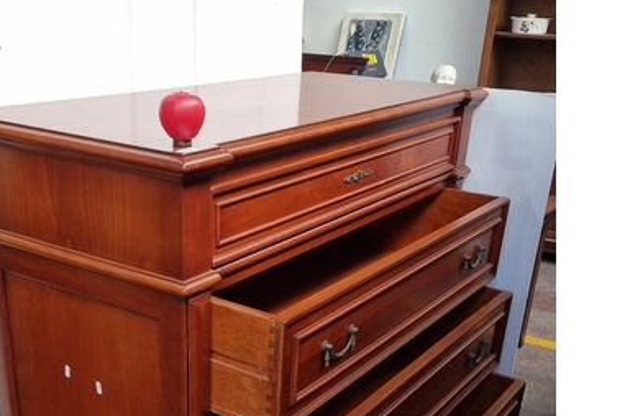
Prompt: Give me the depth of the red decorative ball seen at (181, 117). In feet, please.
Response: about 6.2ft

Prompt: Is the breadth of the red decorative ball seen at (181, 117) smaller than 0.3ft?
Response: yes

